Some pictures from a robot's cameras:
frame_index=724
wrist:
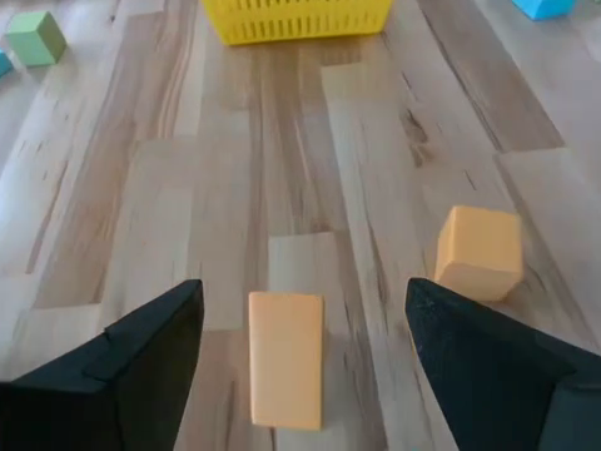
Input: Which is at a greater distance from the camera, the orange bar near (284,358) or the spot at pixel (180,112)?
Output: Probably the spot at pixel (180,112).
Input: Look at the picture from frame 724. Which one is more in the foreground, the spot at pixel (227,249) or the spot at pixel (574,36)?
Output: It's the spot at pixel (227,249).
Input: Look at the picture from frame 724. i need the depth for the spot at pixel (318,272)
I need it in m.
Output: 0.203 metres, roughly.
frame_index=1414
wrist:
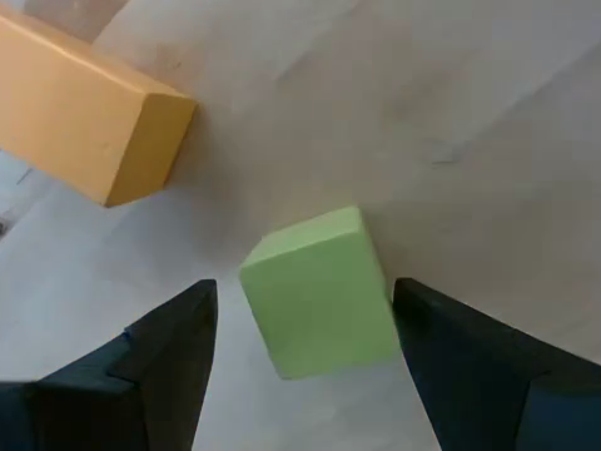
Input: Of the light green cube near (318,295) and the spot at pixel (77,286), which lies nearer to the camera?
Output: The light green cube near (318,295) is closer to the camera.
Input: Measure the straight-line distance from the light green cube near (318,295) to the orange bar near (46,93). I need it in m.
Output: Around 0.076 metres, point to point.
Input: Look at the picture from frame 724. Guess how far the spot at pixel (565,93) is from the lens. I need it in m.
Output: Its depth is about 0.266 metres.
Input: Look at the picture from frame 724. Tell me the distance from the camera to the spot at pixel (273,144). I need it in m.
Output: Depth: 0.255 metres.
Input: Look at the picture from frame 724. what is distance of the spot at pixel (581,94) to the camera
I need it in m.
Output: That's 0.264 metres.
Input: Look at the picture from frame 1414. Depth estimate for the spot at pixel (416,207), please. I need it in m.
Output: Approximately 0.113 metres.
